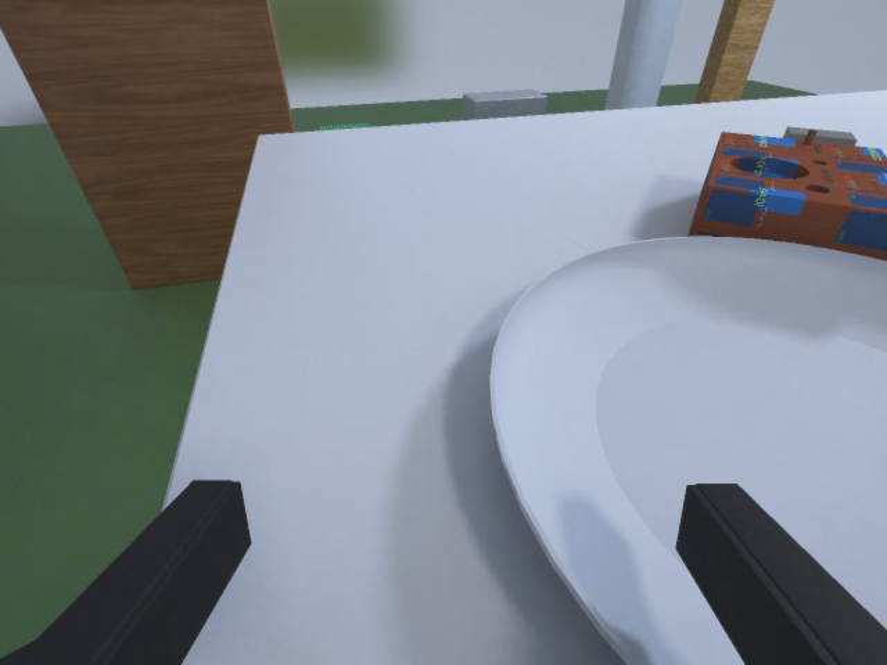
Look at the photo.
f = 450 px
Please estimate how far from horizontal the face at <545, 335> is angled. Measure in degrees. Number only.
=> 25
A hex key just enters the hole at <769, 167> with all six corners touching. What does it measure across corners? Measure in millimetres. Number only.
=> 38
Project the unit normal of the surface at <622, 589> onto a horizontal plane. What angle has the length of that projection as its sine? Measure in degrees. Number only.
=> 21
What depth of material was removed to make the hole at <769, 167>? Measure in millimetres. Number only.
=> 8
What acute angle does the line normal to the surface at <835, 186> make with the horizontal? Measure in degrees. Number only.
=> 89
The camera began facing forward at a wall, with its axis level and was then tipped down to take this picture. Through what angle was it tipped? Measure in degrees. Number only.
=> 38
